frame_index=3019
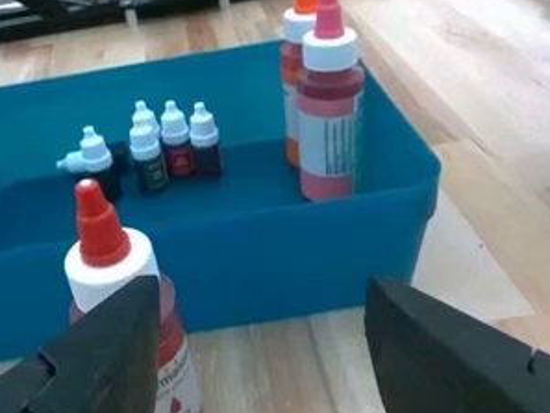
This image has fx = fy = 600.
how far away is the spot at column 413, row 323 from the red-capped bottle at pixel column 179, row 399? 13.6 centimetres
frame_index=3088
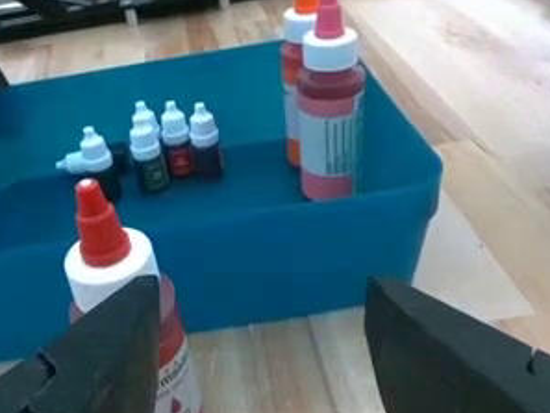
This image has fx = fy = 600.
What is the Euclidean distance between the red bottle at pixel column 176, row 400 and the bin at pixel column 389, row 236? 11.1 centimetres
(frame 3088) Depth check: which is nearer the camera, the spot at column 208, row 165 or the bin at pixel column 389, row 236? the bin at pixel column 389, row 236
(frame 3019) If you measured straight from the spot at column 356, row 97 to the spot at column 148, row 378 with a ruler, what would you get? 24.3 centimetres
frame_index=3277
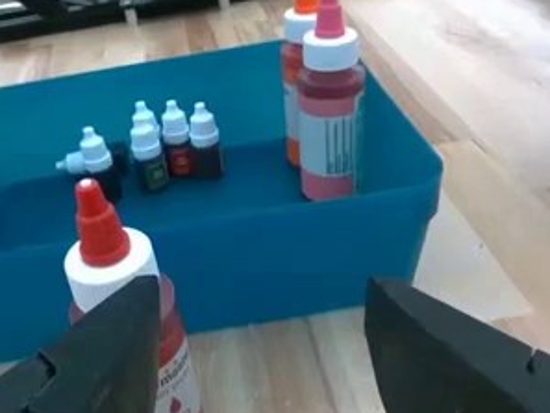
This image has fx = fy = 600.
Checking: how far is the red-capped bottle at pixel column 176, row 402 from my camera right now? 20.4 centimetres
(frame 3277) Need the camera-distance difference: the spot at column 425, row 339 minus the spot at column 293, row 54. -25.5 centimetres
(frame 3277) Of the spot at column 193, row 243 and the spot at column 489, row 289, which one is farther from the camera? the spot at column 489, row 289
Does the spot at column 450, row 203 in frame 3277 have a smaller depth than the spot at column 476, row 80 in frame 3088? yes
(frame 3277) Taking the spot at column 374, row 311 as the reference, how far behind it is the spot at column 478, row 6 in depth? 50.4 centimetres
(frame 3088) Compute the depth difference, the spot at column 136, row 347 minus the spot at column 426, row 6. -54.2 centimetres
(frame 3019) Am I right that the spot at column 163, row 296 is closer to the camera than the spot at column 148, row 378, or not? no
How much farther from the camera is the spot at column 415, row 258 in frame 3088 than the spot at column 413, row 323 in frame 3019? 18.8 centimetres
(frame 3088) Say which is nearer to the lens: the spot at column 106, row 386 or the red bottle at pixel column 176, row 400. the spot at column 106, row 386
